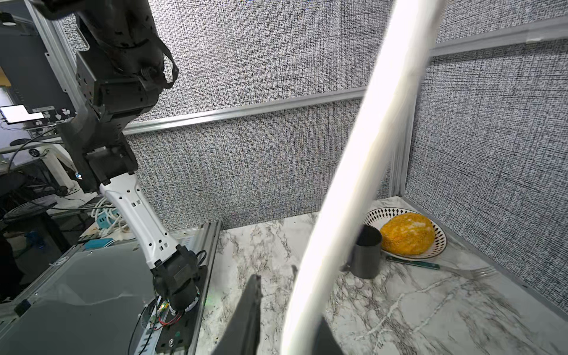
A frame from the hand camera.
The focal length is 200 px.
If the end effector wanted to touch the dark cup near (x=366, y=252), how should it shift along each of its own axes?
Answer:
20.7 centimetres to the right / 27.5 centimetres down / 27.6 centimetres forward
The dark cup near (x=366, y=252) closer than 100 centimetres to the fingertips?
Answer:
yep
